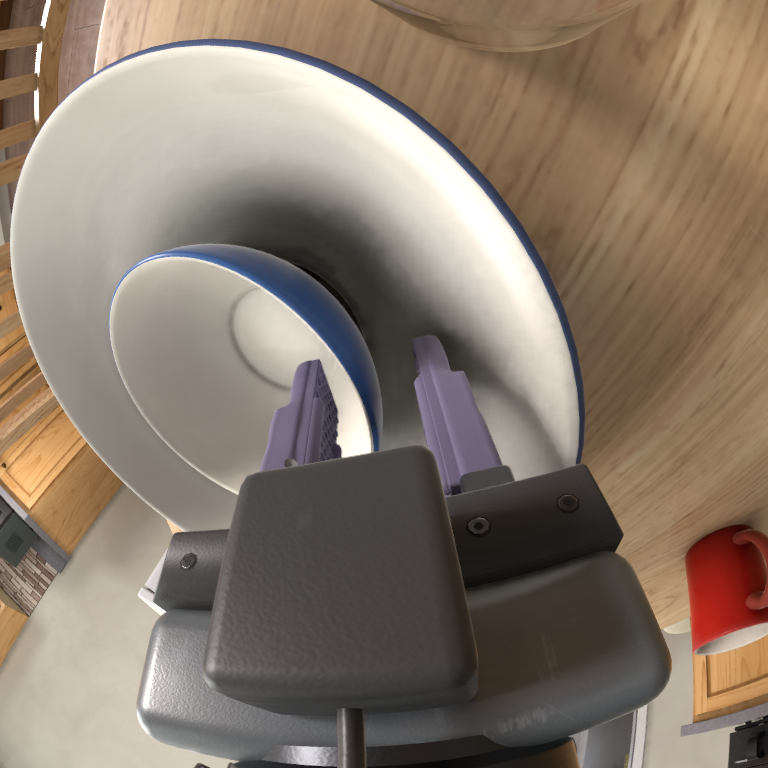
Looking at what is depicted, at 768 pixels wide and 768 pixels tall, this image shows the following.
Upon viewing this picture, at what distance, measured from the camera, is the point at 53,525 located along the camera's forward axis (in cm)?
147.1

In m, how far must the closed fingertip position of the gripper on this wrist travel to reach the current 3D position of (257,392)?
0.104

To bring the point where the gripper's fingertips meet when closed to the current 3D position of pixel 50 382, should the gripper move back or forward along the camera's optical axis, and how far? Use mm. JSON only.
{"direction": "forward", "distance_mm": 22}

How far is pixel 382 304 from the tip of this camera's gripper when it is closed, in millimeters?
36

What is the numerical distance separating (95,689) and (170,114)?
2578 millimetres

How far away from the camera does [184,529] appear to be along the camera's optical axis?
0.790ft

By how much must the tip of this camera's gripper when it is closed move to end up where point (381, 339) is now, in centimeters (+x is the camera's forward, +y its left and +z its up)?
(2.8, -0.3, 1.9)

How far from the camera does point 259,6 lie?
0.358ft

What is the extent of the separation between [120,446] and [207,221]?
0.568 feet

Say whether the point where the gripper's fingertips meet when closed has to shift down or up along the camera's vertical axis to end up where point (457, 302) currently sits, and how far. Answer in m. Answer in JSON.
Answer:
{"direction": "up", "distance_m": 0.027}

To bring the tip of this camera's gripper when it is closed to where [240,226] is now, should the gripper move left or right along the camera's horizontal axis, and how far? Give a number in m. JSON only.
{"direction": "left", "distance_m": 0.065}

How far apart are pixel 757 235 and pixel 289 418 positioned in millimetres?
221

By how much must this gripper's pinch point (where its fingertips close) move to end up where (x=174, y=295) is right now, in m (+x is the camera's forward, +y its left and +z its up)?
(0.017, 0.105, 0.043)

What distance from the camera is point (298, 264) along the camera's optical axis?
17.7cm

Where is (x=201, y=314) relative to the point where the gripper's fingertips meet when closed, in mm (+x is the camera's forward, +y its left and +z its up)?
(39, 98, 36)

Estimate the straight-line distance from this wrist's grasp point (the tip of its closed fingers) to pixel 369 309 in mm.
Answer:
38

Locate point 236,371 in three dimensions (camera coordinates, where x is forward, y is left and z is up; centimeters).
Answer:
(22.5, 9.1, 0.8)

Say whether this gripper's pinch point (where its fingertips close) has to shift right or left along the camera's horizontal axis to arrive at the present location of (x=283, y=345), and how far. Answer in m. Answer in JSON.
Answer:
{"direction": "left", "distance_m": 0.052}

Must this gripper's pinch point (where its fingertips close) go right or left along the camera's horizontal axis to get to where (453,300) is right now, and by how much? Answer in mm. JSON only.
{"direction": "right", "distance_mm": 30}

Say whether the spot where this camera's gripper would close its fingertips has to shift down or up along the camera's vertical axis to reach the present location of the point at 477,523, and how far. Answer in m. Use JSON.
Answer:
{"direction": "down", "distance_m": 0.029}
